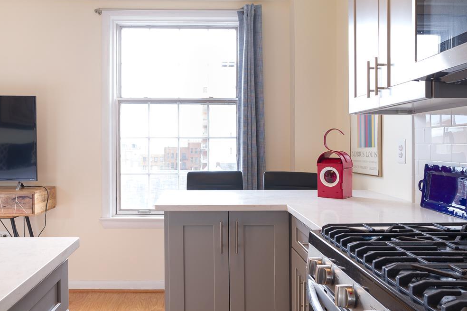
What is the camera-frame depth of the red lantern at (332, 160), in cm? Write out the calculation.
Edges: (335, 128), (335, 198)
True size across the line of sight ≈ 39.5 cm
Size in pixels = 198 - 128 = 70 px
Focal length ≈ 380 px
Depth = focal length · true size / size in pixels = 380 · 39.5 / 70 = 214.4 cm
